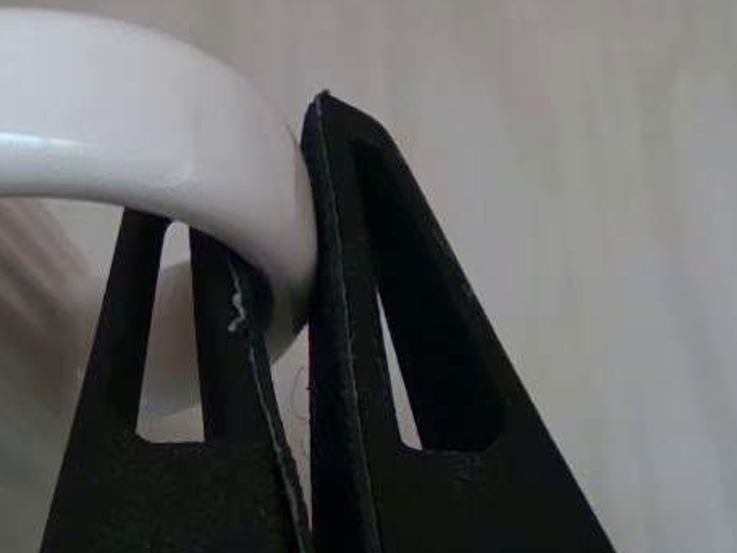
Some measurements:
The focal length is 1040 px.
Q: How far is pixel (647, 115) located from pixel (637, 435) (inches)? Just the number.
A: 2.3
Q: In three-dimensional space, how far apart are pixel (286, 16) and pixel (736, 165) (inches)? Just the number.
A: 3.4
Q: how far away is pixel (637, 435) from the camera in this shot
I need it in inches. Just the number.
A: 7.1
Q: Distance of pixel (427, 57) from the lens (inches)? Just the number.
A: 7.9
